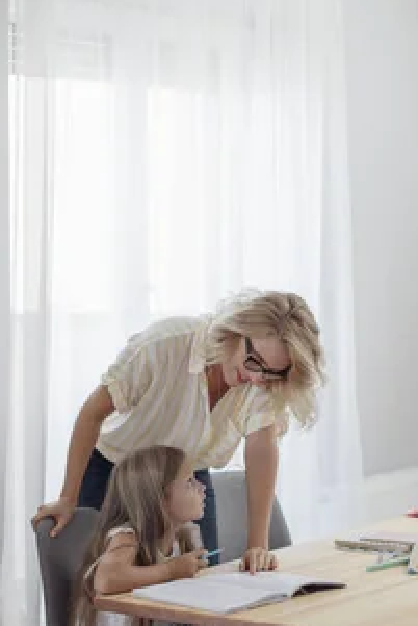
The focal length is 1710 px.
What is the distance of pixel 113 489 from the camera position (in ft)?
13.1

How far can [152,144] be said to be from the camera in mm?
4952

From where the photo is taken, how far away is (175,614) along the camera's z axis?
3.63 metres

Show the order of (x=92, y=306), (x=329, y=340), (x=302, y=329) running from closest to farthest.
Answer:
(x=302, y=329)
(x=92, y=306)
(x=329, y=340)

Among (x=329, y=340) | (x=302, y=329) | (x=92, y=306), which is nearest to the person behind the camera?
(x=302, y=329)

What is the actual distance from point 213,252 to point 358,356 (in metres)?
1.26

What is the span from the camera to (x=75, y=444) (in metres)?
4.21

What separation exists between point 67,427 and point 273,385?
938 mm

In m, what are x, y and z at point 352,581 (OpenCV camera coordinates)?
(0.33, 0.63, 3.97)

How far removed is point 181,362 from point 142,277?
2.43ft

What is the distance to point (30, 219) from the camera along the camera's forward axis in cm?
455

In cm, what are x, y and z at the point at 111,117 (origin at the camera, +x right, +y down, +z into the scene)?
(-27, -54, 478)

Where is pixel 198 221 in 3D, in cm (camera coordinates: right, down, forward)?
(-3, -27, 511)

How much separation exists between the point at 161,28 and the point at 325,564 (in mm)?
1691

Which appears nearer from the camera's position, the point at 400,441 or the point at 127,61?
the point at 127,61

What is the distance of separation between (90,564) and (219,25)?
6.40 feet

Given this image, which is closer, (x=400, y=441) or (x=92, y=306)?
(x=92, y=306)

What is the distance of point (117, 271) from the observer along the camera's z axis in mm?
4830

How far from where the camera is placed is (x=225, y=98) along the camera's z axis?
5.24 m

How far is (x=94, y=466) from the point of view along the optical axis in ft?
14.4

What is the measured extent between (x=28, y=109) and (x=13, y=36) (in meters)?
0.22

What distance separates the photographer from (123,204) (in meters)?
4.82

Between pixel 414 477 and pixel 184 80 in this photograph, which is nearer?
pixel 184 80
